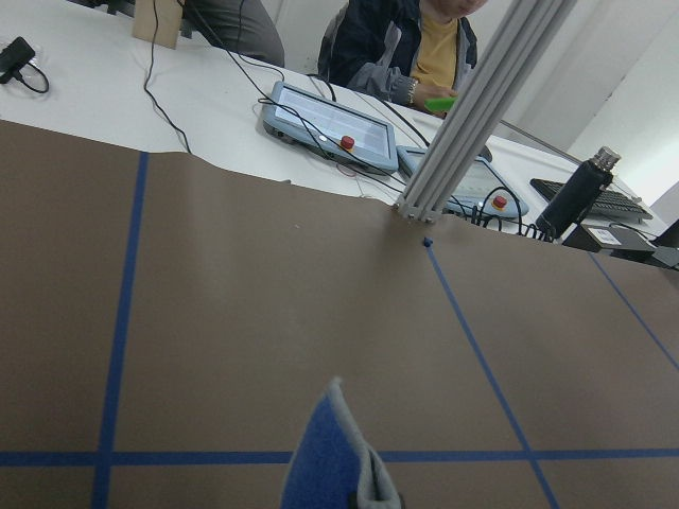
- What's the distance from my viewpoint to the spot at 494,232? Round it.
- The camera is 0.85m from the spot at 494,232.
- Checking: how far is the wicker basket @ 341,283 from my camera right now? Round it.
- I'd need a view that shows the wicker basket, and this one doesn't.
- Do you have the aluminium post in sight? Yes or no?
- yes
